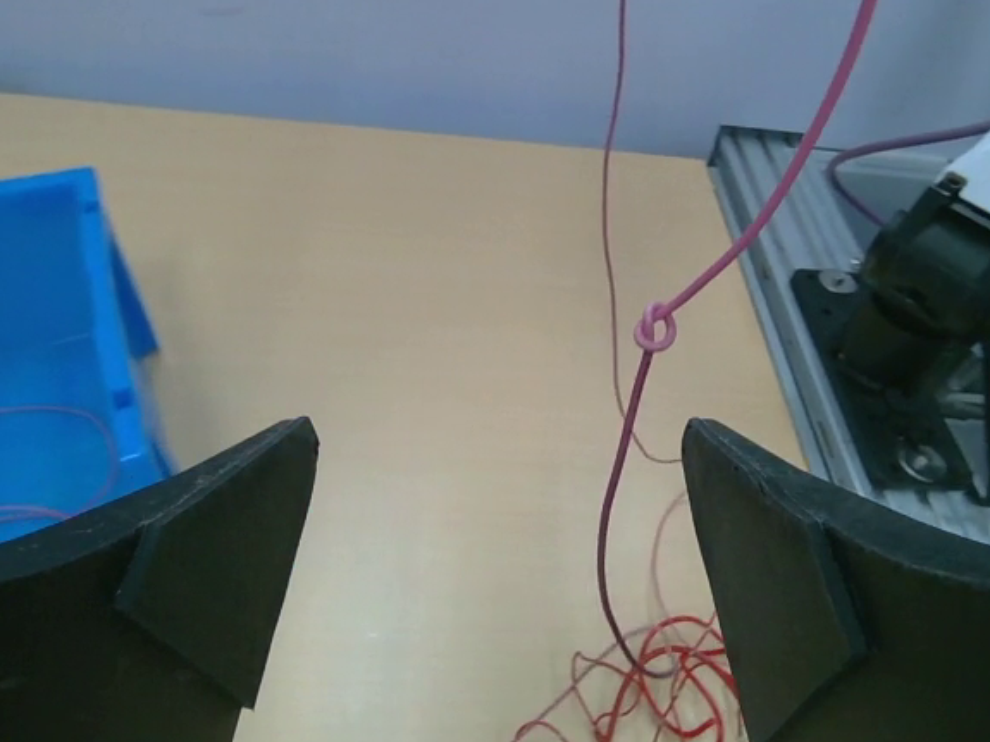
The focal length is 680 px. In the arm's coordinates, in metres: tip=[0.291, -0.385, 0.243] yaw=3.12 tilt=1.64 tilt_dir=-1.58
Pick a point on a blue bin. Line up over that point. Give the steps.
Blue bin: pixel (66, 438)
Spot straight below the gripper: (474, 720)
Error right in the picture: about -0.240 m
Error up in the picture: about 0.135 m
Picture right, in the arm's axes = (cos(yaw), sin(yaw)) = (cos(3.12), sin(3.12)) = (-1.000, 0.022)
Picture up, in the arm's axes = (-sin(yaw), cos(yaw)) = (-0.022, -1.000)
Move = error right * picture right + error up * picture up = -0.240 * (-1.000, 0.022) + 0.135 * (-0.022, -1.000) = (0.237, -0.140) m
Goal = tip + move = (0.291, -0.385) + (0.237, -0.140) = (0.528, -0.525) m
Distance to move = sqrt(0.237^2 + (-0.140)^2) = 0.275 m
Lined up before moving (within 0.02 m)? 0.275 >= 0.02, so no
